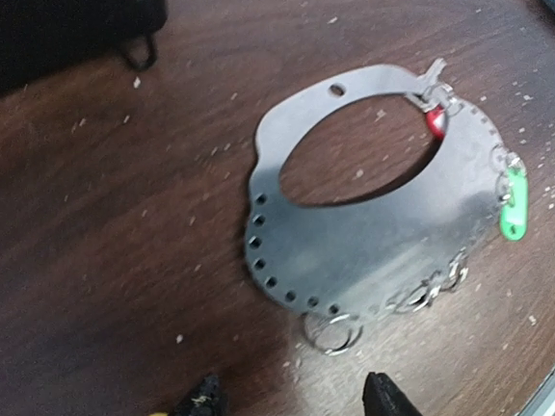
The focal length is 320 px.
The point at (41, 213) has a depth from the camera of 5in.
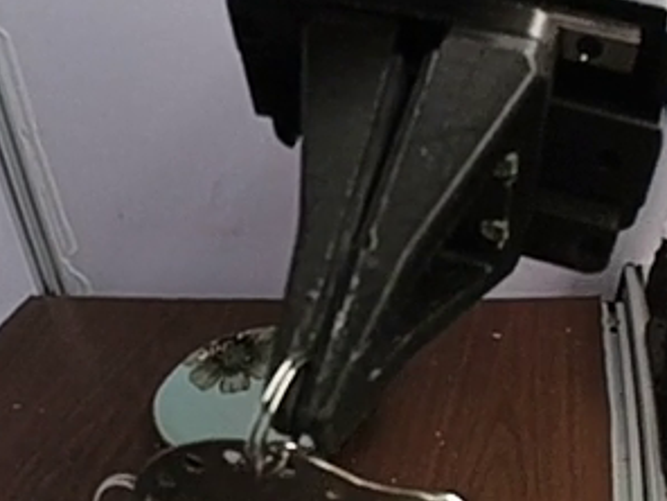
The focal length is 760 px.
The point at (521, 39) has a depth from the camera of 5in.
